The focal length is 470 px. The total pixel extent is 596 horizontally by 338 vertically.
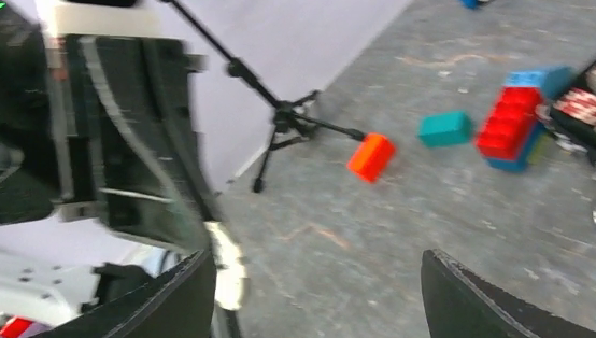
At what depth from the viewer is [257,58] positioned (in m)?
0.761

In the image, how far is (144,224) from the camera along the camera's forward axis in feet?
0.804

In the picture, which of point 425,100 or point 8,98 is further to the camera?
point 425,100

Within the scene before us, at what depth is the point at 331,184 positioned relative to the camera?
586mm

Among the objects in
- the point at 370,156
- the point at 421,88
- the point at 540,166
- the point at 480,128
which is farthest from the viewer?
the point at 421,88

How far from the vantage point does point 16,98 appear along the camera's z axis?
292mm

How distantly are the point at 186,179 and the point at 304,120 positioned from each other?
1.393ft

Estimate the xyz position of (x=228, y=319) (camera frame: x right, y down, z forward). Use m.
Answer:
(-0.086, 0.189, 0.575)

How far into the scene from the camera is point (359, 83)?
0.671m

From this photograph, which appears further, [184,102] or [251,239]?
[251,239]

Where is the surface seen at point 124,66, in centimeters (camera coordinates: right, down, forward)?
(-8.4, -5.0, 23.6)

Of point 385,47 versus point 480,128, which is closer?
point 480,128

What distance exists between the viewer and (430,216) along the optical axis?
450 mm

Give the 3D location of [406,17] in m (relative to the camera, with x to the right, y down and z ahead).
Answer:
(0.159, -0.219, 0.687)

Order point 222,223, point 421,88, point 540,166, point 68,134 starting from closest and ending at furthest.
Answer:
point 222,223, point 68,134, point 540,166, point 421,88

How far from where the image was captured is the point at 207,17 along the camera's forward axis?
71.1 centimetres

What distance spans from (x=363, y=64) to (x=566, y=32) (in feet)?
0.949

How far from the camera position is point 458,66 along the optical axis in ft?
1.799

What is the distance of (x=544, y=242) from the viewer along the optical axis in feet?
1.173

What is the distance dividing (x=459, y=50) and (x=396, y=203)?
21.4 centimetres

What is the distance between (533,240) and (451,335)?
30.1 centimetres

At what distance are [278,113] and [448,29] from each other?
245 millimetres

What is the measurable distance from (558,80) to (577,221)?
0.437 feet
